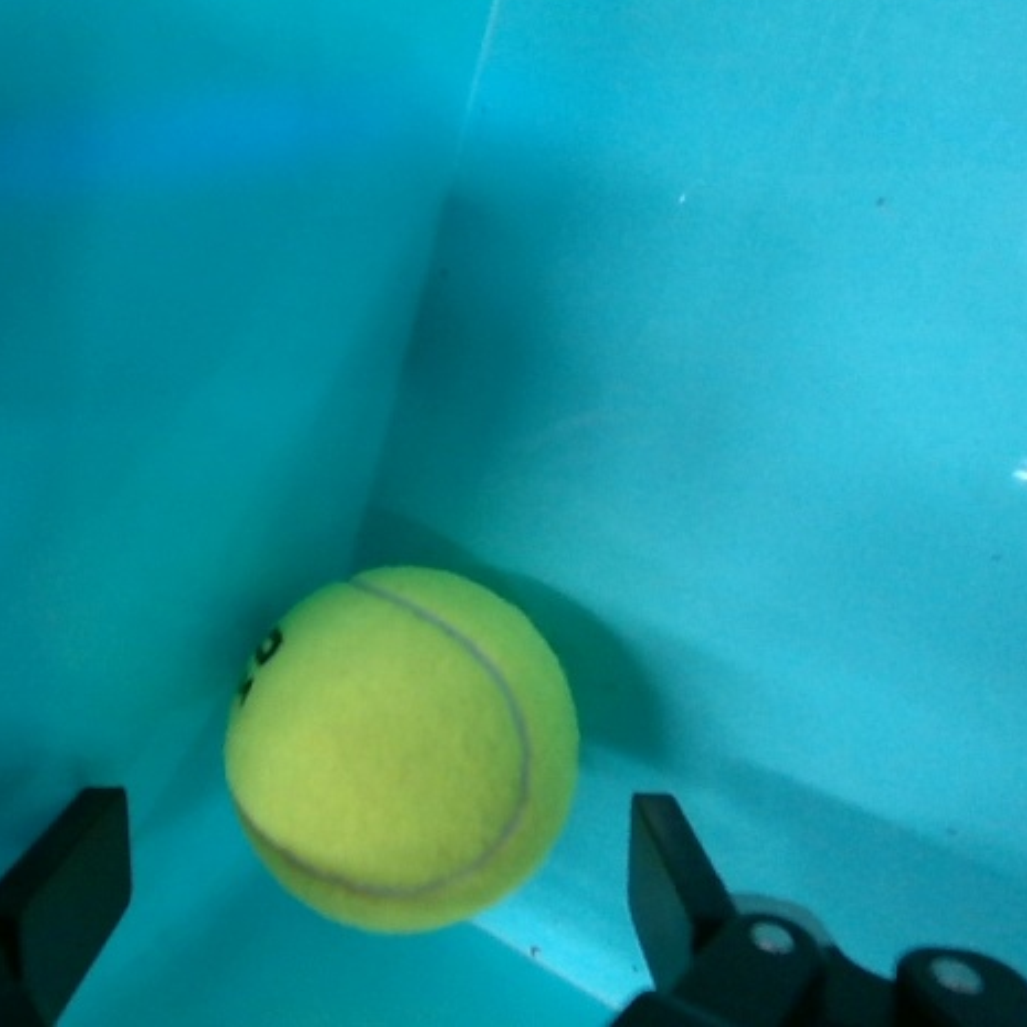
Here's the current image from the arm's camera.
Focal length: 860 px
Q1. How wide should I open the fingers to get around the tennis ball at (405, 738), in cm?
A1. 6.5 cm

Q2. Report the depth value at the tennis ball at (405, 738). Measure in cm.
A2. 14.8 cm

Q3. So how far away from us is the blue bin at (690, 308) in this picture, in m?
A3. 0.152 m

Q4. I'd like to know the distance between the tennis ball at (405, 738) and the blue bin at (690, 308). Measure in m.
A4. 0.091 m

